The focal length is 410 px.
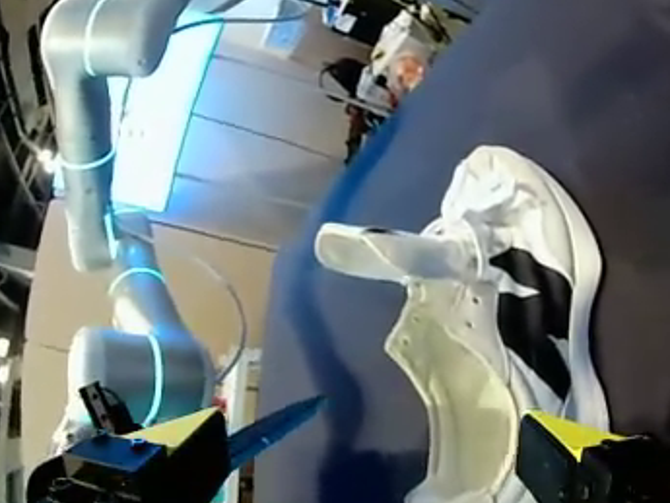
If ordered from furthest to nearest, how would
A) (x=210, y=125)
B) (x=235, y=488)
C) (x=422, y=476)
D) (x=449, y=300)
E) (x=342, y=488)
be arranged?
(x=210, y=125) > (x=235, y=488) > (x=342, y=488) > (x=422, y=476) > (x=449, y=300)

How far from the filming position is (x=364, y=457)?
1.540ft

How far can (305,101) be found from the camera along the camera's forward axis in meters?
2.845

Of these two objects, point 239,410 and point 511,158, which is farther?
point 239,410

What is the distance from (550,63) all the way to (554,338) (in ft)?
0.861

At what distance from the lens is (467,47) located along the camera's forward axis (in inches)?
18.18

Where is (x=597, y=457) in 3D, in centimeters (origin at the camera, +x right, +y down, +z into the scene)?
(4.9, 4.0, 5.9)

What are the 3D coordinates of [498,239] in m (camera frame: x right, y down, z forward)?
(0.105, -0.008, 0.252)

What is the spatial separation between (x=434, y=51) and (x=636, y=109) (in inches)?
88.88

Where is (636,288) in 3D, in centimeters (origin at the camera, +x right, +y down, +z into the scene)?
(18.9, 2.2, 20.8)

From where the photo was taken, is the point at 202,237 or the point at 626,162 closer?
the point at 626,162

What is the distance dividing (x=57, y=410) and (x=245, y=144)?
79.29 inches

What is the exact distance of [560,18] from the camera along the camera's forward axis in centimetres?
30.9

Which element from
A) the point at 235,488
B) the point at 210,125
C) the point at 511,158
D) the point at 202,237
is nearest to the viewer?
the point at 511,158

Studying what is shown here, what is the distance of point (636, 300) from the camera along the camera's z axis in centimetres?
20.6

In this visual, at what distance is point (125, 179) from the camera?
1863mm

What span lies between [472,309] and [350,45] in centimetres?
296.4

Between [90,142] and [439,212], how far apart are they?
0.496 m

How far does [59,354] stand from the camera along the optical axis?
1861 millimetres

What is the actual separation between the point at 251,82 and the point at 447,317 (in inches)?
111.64

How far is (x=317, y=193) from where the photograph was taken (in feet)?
8.993

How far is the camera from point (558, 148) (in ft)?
0.970

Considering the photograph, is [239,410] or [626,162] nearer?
[626,162]
